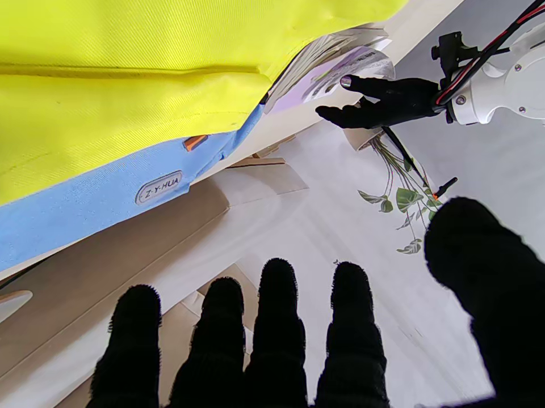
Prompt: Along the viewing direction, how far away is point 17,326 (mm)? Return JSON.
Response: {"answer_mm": 453}

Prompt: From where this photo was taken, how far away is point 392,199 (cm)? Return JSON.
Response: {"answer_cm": 94.7}

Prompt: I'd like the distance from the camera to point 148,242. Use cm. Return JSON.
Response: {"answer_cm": 56.7}

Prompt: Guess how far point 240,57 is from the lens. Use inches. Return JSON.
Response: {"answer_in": 8.1}

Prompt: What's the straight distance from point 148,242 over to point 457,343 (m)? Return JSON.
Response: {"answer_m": 0.760}

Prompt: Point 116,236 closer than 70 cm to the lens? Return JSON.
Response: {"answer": true}

